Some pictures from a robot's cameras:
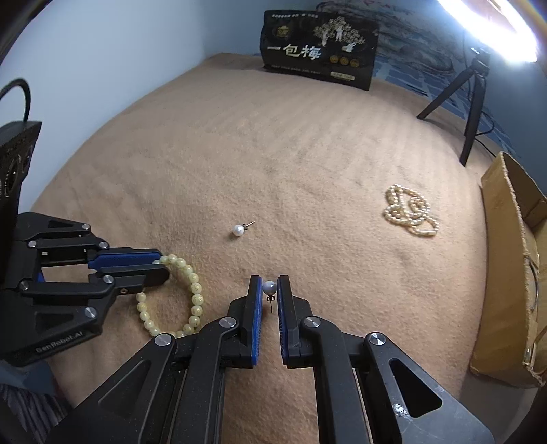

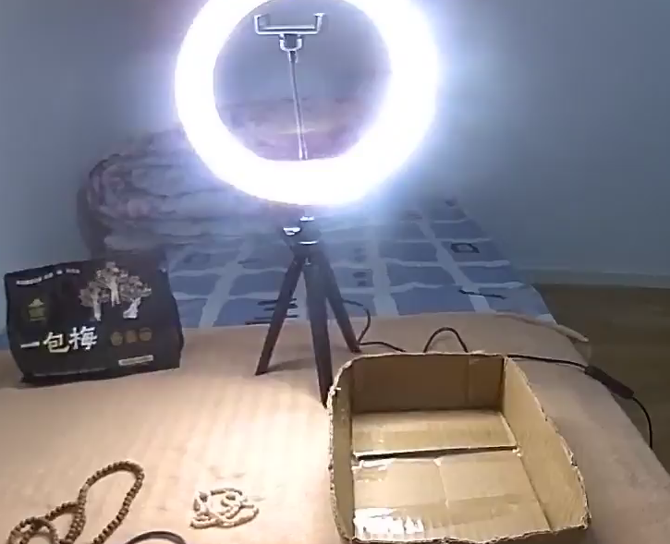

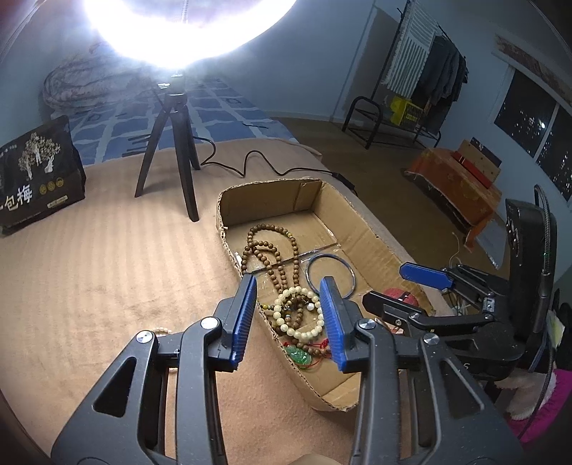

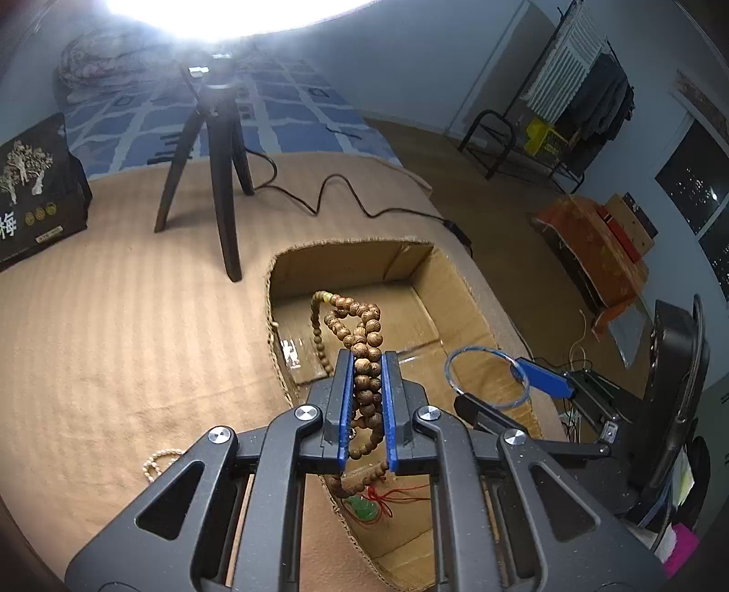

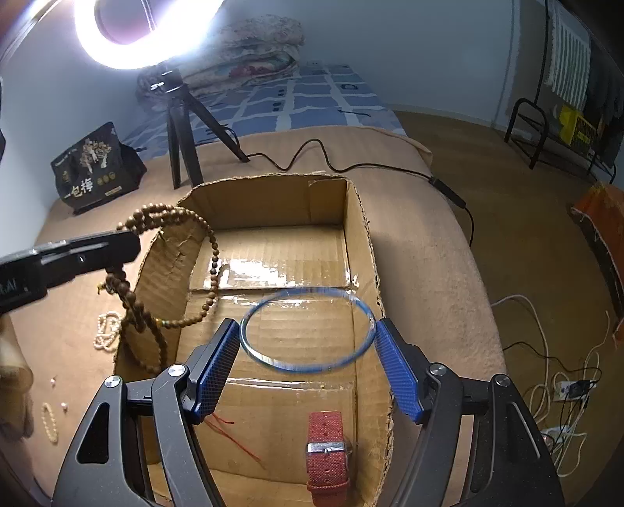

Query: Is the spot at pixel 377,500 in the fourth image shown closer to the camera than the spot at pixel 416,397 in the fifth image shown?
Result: No.
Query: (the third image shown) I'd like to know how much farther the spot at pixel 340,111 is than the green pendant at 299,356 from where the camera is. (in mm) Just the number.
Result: 1708
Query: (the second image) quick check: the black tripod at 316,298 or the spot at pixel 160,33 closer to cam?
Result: black tripod at 316,298
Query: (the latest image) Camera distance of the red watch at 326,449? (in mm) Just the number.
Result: 89
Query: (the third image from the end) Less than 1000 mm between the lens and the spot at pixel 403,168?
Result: No.
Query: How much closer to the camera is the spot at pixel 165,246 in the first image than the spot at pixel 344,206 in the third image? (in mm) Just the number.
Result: 143
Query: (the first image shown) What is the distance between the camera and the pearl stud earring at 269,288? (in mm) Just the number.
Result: 123
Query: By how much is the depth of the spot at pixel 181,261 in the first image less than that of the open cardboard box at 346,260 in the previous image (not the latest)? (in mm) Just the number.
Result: 101
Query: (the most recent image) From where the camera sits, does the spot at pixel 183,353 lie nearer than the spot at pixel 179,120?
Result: Yes.
